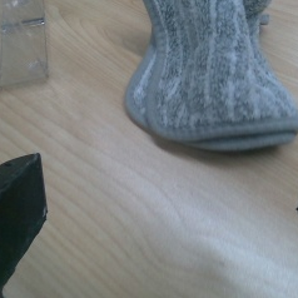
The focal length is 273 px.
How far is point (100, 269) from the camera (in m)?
0.16
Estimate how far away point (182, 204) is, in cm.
17.6
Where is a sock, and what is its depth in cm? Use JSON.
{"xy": [214, 78], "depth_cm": 17.0}
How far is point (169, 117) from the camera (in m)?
0.19
